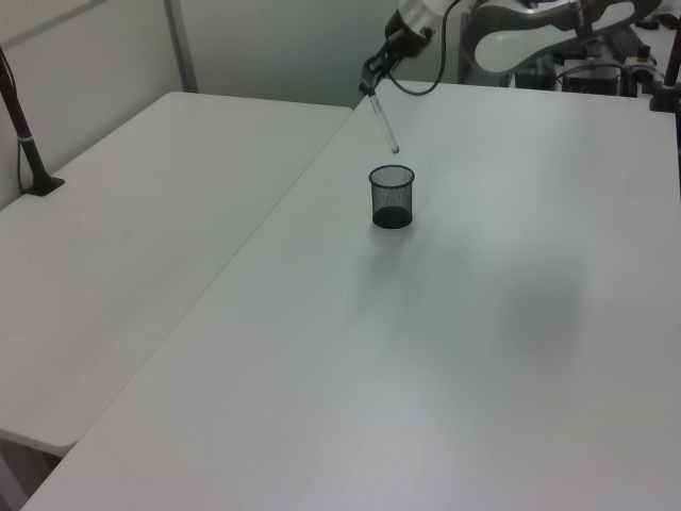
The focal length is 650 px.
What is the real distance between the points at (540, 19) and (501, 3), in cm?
6.3
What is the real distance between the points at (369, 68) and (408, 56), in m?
0.07
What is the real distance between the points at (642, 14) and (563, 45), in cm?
10.0
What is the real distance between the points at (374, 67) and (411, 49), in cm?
6.7
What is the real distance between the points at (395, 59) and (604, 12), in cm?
34.8
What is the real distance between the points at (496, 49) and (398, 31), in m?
0.19
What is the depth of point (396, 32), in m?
1.03
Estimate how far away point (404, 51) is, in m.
1.04
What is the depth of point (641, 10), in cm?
83.3
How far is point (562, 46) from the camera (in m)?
0.89
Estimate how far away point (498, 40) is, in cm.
88.1
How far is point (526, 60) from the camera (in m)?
0.91
